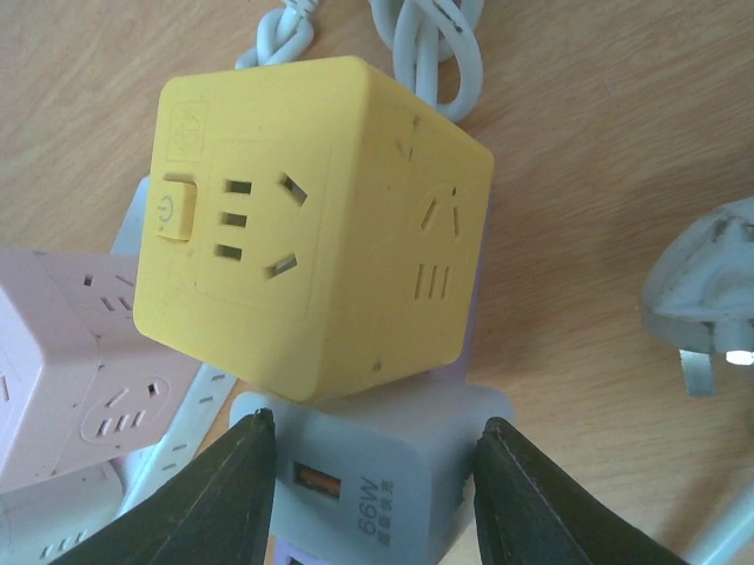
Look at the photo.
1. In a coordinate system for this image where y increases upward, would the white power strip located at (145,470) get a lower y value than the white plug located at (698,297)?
Yes.
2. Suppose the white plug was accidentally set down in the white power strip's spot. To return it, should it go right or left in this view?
Right.
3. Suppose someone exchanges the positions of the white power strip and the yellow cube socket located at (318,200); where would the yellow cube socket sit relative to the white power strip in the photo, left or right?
Left.
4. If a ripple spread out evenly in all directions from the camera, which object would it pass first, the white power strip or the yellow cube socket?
The yellow cube socket.
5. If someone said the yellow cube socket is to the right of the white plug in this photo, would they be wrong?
Yes.
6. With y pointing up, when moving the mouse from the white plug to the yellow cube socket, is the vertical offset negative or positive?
Positive.
